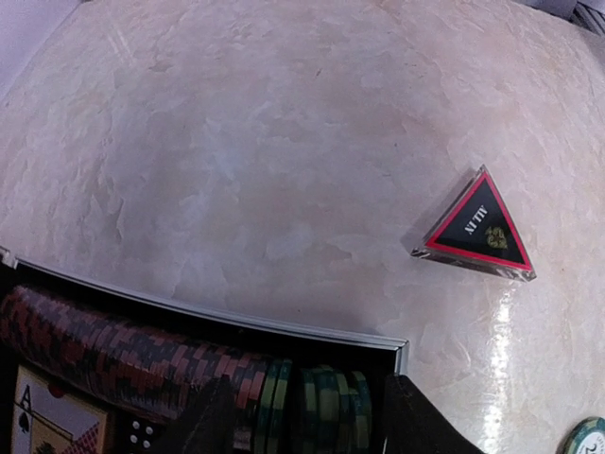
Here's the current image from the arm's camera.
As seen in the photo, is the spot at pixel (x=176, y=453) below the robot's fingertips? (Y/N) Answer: Y
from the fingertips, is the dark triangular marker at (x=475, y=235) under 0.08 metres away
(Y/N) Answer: N
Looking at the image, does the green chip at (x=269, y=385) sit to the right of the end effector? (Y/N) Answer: N
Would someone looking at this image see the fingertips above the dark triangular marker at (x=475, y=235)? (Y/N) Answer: N
